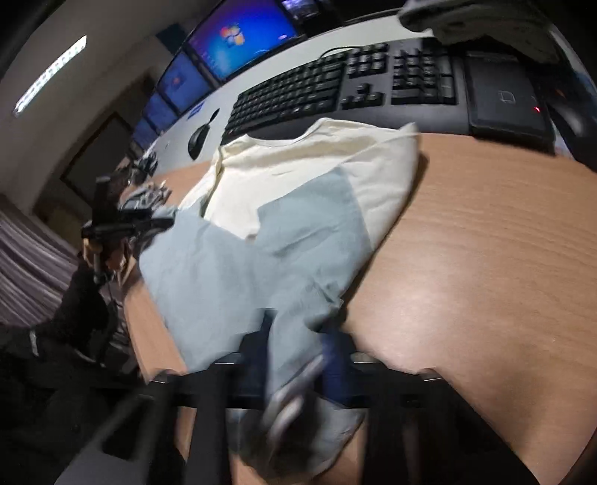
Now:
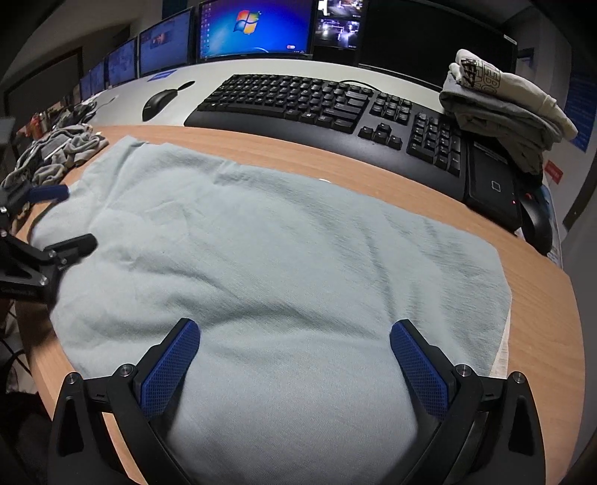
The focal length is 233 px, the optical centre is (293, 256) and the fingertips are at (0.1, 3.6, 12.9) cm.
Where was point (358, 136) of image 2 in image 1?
[342, 110]
